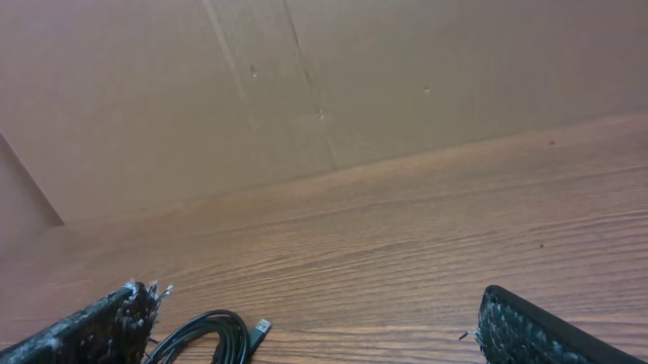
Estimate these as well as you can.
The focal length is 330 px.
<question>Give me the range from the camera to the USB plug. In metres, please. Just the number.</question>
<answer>0.34</answer>
